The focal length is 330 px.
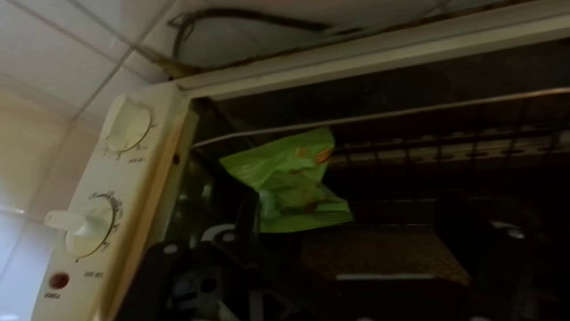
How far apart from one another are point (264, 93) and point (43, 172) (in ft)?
0.902

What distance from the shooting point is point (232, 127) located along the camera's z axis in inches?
11.85

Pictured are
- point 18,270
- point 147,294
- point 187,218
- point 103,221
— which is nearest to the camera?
point 147,294

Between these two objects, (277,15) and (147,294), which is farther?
(277,15)

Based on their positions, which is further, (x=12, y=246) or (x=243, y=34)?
(x=12, y=246)

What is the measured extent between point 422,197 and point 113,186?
0.275 metres

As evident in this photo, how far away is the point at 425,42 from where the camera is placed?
0.618 ft

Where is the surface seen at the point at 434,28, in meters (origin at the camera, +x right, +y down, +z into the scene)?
(0.082, -0.075, 0.181)

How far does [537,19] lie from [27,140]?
1.484ft

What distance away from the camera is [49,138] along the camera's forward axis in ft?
1.205

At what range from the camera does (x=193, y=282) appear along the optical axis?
110 mm

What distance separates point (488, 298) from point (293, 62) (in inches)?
6.99

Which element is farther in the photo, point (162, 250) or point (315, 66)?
point (315, 66)

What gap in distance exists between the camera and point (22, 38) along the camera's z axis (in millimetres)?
275

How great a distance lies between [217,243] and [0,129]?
0.362 metres

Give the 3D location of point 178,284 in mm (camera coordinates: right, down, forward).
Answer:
(-31, 34, 93)

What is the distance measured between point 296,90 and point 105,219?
161mm

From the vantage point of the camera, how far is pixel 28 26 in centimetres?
26.1

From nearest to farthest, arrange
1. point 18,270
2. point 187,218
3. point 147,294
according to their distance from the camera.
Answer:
point 147,294, point 187,218, point 18,270

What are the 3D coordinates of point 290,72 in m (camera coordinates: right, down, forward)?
(0.002, -0.063, 0.225)

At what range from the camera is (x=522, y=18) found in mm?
168

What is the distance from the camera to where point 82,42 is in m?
0.269

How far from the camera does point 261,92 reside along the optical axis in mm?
256
